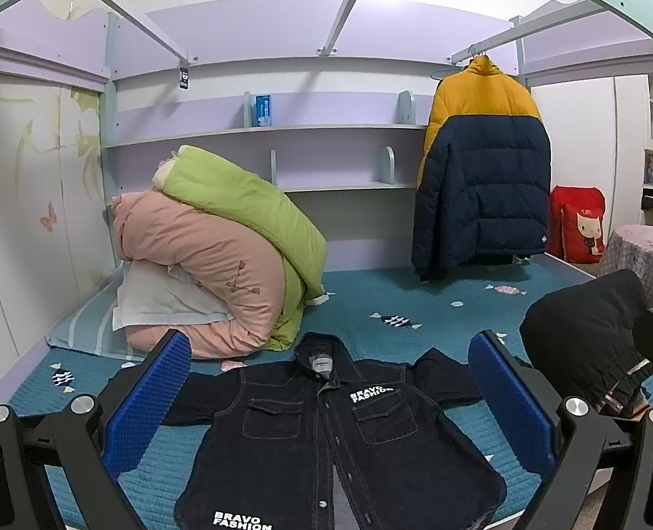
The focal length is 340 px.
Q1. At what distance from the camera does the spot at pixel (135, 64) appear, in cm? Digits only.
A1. 111.2

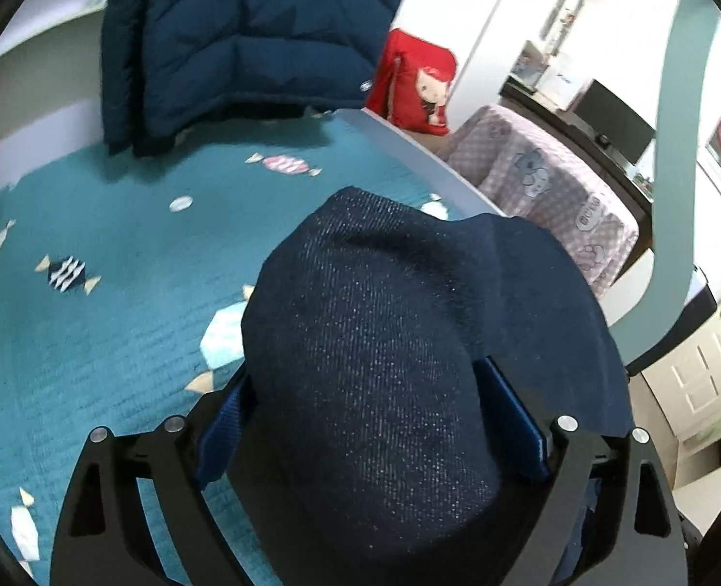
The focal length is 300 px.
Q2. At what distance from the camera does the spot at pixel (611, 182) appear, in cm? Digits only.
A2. 101.7

